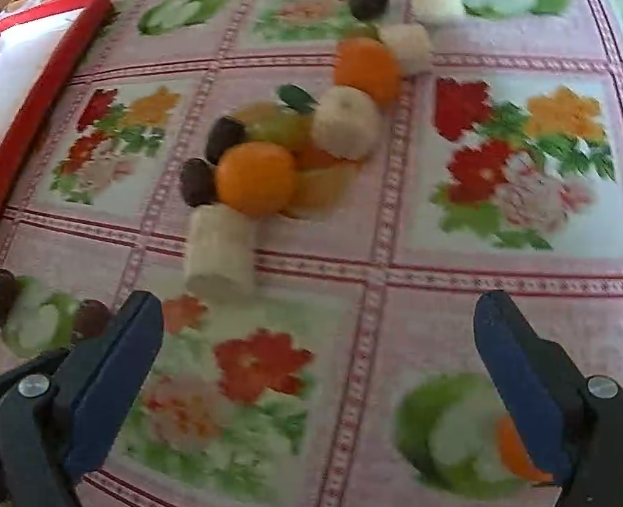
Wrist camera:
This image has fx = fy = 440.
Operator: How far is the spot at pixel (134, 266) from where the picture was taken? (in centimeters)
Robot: The spot at pixel (134, 266) appears at a camera distance of 21.3 cm.
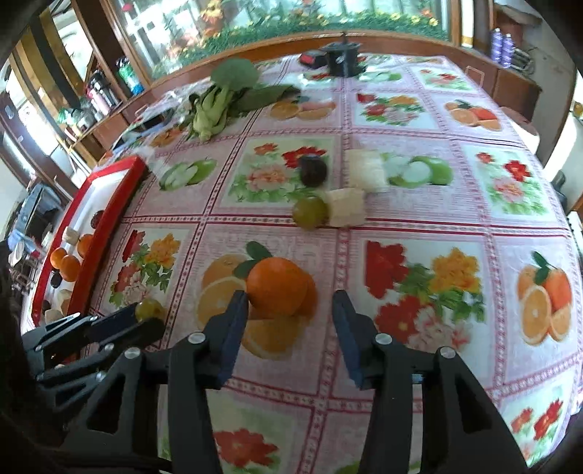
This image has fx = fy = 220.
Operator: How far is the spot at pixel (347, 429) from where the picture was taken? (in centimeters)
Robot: The spot at pixel (347, 429) appears at a camera distance of 9.2 cm.
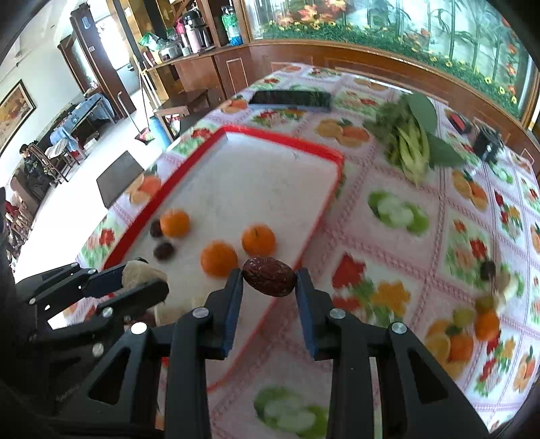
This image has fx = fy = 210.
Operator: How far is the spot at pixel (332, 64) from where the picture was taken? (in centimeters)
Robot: The spot at pixel (332, 64) appears at a camera distance of 87.1 cm.
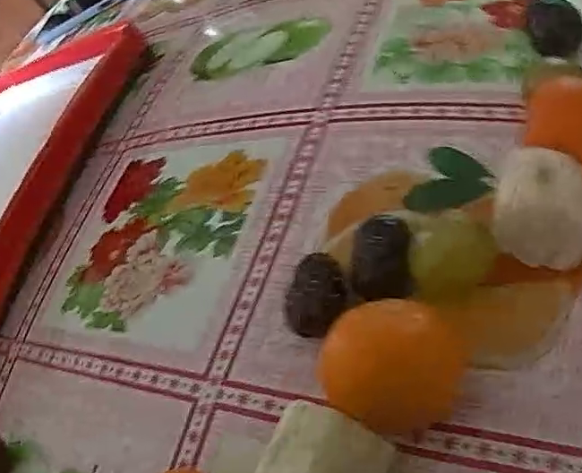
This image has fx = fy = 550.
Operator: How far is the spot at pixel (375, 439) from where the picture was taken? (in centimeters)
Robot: The spot at pixel (375, 439) appears at a camera distance of 12.4 cm.
